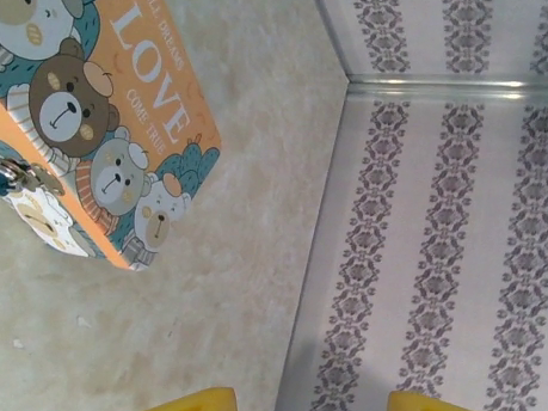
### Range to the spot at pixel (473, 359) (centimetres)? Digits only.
69.3

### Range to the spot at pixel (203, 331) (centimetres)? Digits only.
51.2

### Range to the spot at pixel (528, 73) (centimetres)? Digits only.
77.1

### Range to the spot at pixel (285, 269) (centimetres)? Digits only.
69.6

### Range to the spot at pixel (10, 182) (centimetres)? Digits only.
25.8

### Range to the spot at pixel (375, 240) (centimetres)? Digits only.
81.6

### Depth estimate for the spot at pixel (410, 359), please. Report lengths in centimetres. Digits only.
72.7

